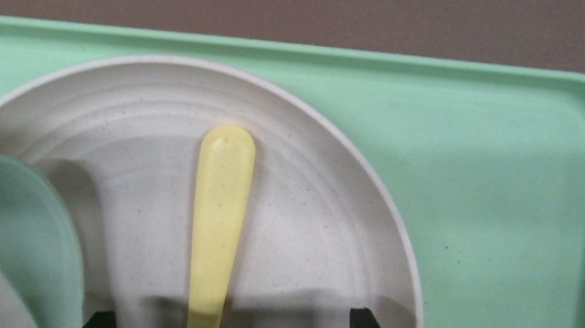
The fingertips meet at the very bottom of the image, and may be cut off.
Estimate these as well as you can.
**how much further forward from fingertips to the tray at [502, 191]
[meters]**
0.011 meters

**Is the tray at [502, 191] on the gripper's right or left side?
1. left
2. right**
2

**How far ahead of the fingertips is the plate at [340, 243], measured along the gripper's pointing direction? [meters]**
0.007 meters

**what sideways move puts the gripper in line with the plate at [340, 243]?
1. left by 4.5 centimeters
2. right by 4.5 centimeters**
2

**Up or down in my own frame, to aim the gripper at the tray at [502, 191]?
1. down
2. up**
2

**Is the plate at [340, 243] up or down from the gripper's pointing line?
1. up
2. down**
1

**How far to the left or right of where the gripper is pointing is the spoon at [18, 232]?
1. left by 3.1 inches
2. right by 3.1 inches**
1

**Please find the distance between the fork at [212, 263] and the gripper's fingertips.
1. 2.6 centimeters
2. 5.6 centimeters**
1

